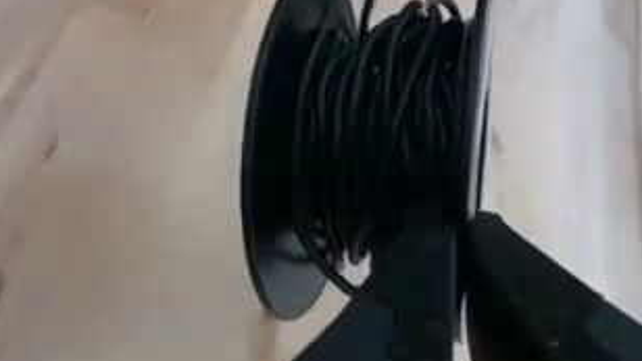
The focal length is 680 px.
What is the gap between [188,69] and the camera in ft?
0.654

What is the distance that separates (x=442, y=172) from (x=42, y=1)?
4.62 inches

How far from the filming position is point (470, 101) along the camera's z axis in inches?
4.65

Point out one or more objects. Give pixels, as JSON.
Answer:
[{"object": "thin black wire", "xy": [374, 138]}]

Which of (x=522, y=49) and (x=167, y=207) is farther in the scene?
(x=522, y=49)

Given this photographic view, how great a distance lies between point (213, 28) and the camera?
209 mm

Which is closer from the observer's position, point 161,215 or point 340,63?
point 340,63

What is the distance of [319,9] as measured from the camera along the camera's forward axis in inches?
5.23

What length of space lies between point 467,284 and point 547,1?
31.3 cm

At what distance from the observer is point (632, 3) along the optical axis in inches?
17.58

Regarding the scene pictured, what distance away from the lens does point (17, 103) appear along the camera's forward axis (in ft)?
0.547

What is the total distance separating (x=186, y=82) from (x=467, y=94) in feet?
0.339

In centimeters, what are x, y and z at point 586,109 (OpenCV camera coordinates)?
(14.8, -3.9, 35.8)

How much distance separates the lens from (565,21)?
370 millimetres

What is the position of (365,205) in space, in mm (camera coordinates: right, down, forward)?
(9, 4, 125)

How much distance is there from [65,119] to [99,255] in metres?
0.034

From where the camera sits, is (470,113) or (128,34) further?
(128,34)

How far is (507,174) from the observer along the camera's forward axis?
29.2cm
